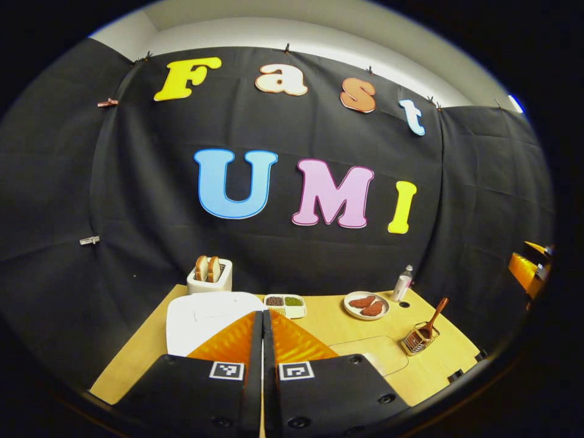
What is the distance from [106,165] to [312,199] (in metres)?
0.935

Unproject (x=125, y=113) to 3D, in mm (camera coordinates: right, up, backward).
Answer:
(-727, 576, -509)

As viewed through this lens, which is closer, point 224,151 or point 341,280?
point 224,151

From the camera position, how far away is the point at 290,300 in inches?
28.51

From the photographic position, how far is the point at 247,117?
685 millimetres

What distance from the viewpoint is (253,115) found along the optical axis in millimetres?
689

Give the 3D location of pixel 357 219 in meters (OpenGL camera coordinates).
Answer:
(0.284, 0.000, -0.807)

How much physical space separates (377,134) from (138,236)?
1202 mm

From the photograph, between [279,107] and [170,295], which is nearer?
[170,295]

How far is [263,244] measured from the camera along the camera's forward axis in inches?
30.84

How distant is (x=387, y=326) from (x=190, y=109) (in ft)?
4.122

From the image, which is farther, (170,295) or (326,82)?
(326,82)

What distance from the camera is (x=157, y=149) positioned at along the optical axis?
2.009 ft

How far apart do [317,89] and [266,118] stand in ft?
1.018

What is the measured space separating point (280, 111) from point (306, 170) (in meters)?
0.320

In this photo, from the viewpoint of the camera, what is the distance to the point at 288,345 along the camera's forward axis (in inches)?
3.51

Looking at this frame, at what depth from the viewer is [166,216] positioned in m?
0.673

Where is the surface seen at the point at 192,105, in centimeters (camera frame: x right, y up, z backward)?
(-39.4, 55.8, -61.2)

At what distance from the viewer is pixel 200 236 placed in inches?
28.87

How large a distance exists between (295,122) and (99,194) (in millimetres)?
940

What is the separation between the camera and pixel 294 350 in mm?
84
